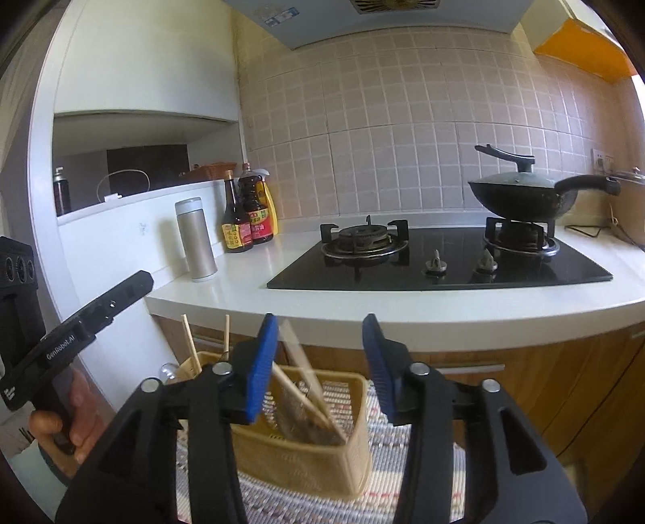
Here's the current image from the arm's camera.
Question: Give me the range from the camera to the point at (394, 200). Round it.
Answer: 81 cm

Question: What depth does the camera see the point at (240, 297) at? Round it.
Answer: 44 cm

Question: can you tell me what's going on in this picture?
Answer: a gripper with blue-tipped jaws is reaching toward a yellow basket of utensils in a kitchen, with a gas stove and a tiled wall behind it.

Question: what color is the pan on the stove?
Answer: the pan is black.

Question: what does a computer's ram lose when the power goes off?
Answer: the data stored in it

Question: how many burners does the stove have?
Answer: two burners

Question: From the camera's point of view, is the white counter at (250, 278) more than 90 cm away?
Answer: No

